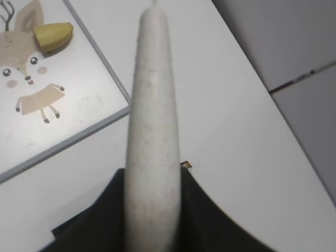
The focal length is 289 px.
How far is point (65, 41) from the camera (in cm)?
40.7
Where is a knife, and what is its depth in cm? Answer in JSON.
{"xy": [152, 101], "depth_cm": 10.2}
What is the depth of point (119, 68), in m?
0.43
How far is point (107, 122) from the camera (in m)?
0.41
